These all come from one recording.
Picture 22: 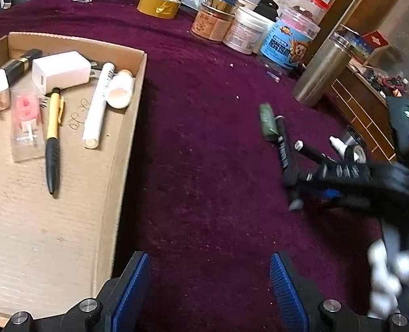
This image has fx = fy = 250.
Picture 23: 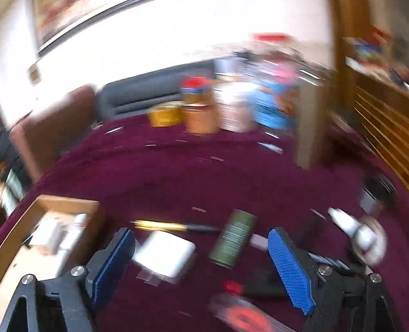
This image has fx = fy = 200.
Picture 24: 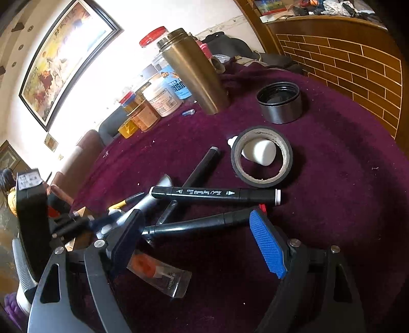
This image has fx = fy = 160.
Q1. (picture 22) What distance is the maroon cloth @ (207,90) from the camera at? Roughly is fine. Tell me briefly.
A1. Its depth is about 14 in.

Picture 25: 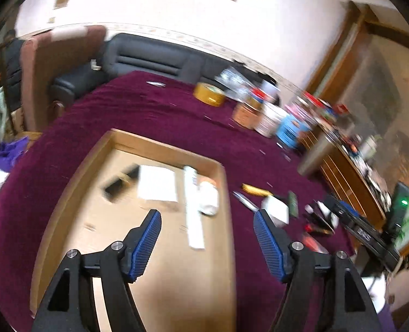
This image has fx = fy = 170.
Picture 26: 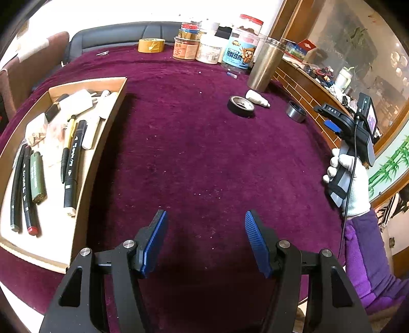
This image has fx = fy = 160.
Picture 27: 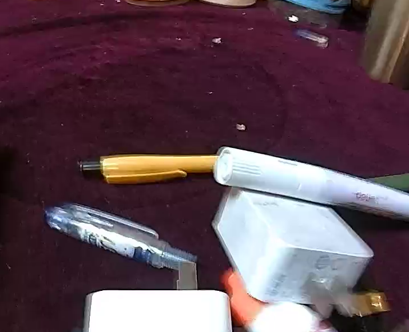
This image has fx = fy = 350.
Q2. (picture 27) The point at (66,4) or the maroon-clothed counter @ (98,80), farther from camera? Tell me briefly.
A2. I'd go with the point at (66,4).

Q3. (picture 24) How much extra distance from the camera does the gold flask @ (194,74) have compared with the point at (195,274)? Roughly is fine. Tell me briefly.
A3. 5 in, approximately.

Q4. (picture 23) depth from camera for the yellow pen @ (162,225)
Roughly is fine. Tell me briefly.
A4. 10 in from the camera.

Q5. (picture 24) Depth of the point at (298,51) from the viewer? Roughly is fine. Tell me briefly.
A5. It's roughly 25 in from the lens.

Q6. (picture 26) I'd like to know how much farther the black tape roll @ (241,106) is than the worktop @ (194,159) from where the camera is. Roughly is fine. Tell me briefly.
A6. About 4 in.

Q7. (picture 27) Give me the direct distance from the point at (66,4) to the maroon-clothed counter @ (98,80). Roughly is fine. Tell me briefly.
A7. I'd say 9 in.

